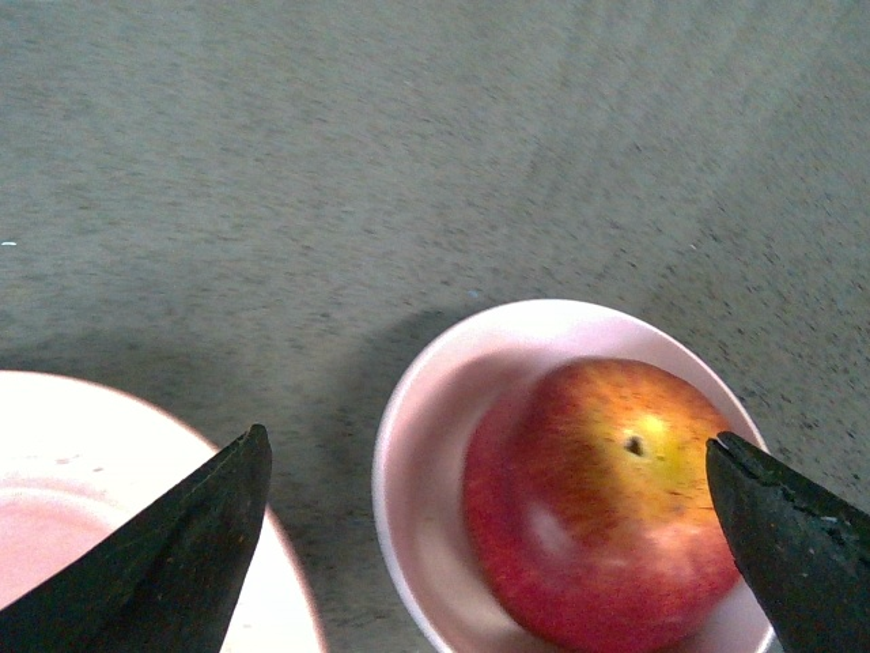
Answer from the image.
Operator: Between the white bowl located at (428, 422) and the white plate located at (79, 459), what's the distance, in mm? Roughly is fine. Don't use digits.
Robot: one hundred eighteen millimetres
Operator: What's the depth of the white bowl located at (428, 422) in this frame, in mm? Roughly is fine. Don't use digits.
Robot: one hundred ninety-five millimetres
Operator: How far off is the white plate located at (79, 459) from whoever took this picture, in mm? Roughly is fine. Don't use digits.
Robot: one hundred eighty millimetres
